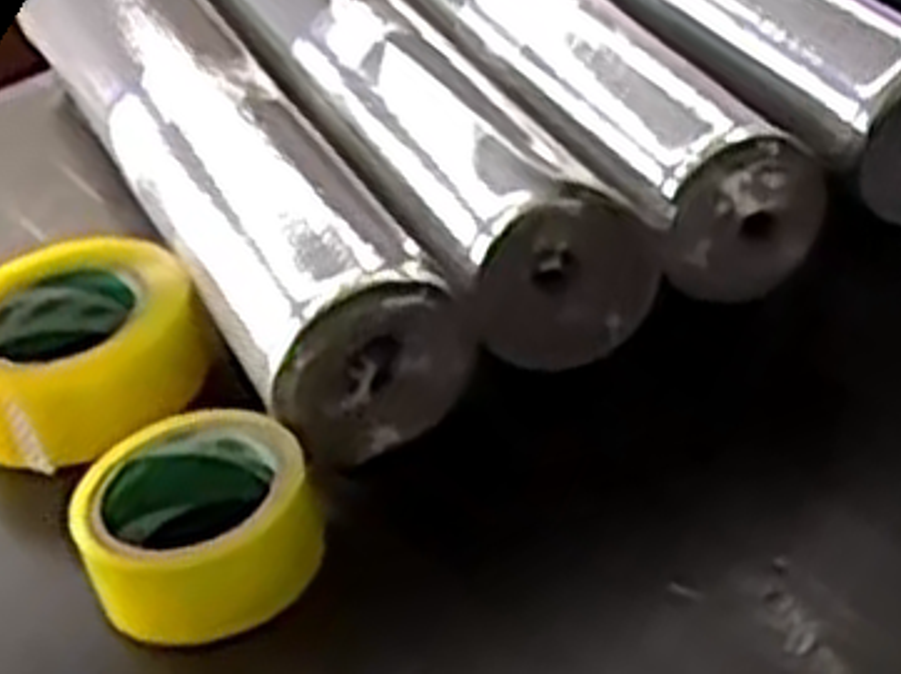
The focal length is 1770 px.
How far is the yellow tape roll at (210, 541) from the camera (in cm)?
77.0
